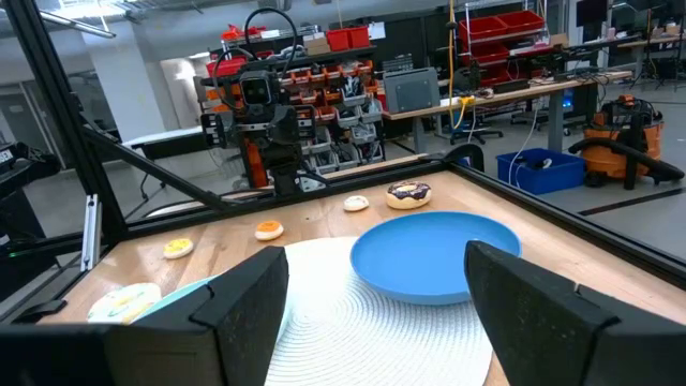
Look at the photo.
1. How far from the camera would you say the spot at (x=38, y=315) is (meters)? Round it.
I'd say 0.48 meters.
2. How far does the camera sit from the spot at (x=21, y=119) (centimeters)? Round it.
The spot at (x=21, y=119) sits about 372 centimeters away.
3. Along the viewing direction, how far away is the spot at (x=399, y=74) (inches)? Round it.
The camera is 89 inches from the spot at (x=399, y=74).
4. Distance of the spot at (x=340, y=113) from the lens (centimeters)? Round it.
Close to 234 centimeters.
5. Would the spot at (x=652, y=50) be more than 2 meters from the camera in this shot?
yes
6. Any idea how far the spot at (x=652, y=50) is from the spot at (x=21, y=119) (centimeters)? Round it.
The distance is about 689 centimeters.
